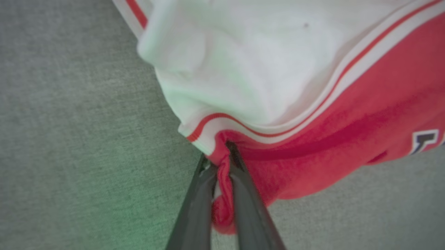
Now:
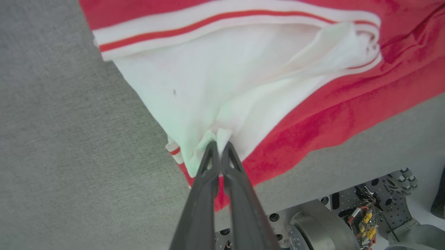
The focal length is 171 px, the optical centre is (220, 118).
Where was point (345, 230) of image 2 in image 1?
out of view
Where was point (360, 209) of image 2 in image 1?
out of view
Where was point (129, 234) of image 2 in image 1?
out of view
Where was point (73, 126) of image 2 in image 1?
[97, 230]
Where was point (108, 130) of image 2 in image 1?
[145, 238]
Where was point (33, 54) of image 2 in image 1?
[57, 131]
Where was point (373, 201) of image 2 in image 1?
out of view
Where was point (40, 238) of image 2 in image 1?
out of view
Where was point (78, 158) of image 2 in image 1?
out of view
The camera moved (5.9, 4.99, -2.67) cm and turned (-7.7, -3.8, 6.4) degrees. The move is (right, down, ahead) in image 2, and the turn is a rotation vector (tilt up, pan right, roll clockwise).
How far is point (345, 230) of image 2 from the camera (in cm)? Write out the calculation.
Match in image 1: out of view, so can't triangulate
Depth ≈ 34.1 cm
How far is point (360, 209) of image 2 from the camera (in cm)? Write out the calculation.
Match in image 1: out of view, so can't triangulate
Depth ≈ 47.5 cm
